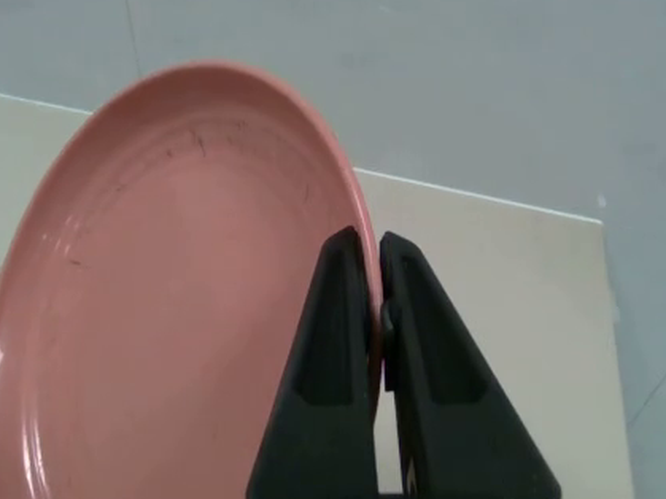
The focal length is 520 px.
<question>Is the surface at [628, 218] located more distant from the camera compared to the surface at [96, 258]?</question>
<answer>yes</answer>
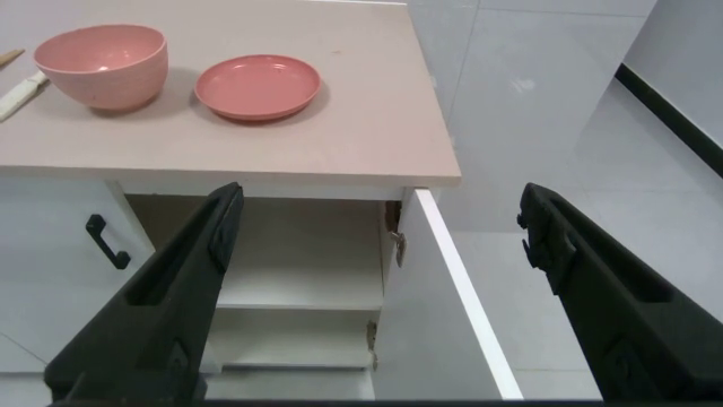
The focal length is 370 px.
<question>Is the surface at [235, 46] located more distant from the camera compared to the surface at [404, 127]?</question>
<answer>yes</answer>
